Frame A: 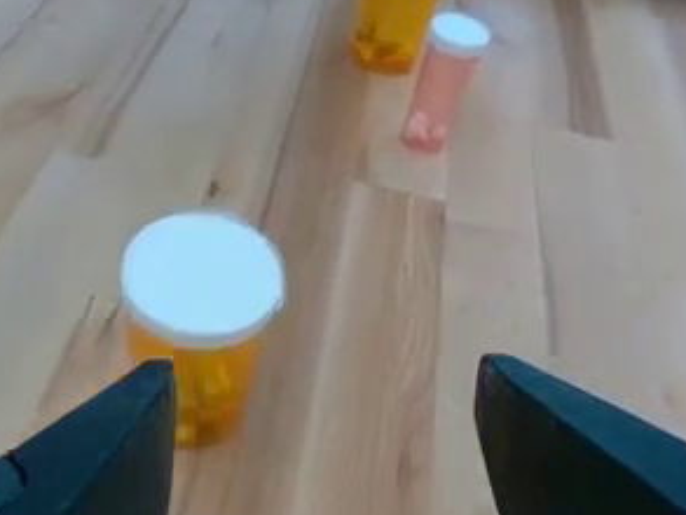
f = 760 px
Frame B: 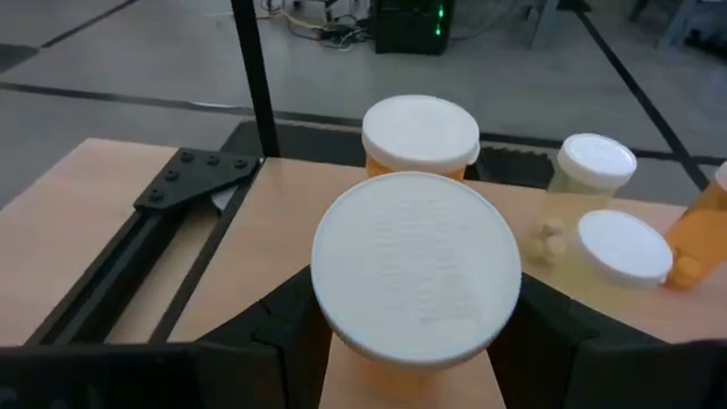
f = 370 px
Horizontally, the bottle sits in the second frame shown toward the right.
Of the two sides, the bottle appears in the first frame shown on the left.
